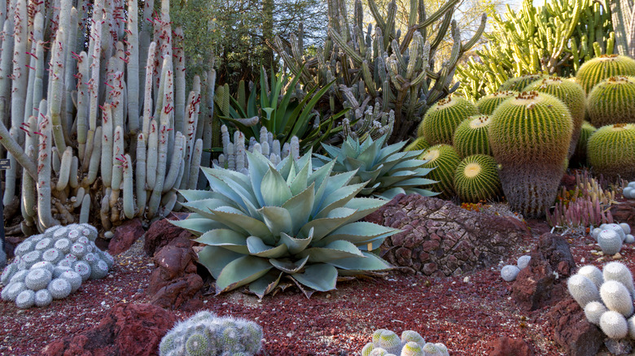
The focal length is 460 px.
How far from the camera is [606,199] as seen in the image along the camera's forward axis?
4121 millimetres

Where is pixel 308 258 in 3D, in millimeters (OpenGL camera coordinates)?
(-52, -489, -2781)

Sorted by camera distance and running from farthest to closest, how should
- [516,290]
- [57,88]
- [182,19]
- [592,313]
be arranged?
[182,19], [57,88], [516,290], [592,313]

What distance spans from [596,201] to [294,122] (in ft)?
11.5

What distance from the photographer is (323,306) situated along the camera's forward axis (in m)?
2.47

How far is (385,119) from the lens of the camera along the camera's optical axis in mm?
6277

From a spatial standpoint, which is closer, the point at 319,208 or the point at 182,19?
the point at 319,208

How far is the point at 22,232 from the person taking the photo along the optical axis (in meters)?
3.91

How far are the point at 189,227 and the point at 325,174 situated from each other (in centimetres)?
98

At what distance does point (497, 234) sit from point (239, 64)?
481 centimetres

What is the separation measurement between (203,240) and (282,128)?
344 centimetres

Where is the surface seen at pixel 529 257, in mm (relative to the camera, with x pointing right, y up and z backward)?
(1295, -485, -2787)

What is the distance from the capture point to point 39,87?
12.4 ft

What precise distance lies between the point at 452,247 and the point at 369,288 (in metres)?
0.73

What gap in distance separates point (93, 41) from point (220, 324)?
299 centimetres

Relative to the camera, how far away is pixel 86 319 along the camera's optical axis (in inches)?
93.9

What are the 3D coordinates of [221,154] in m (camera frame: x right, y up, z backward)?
(-1.06, 0.27, -5.05)

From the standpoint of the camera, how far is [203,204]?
2.95 m

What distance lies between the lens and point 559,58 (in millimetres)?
9688

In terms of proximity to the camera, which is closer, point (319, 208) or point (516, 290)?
point (516, 290)

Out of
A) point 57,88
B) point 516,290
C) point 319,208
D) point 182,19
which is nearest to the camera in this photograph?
point 516,290

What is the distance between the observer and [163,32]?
403 centimetres

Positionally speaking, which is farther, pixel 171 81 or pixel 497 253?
pixel 171 81
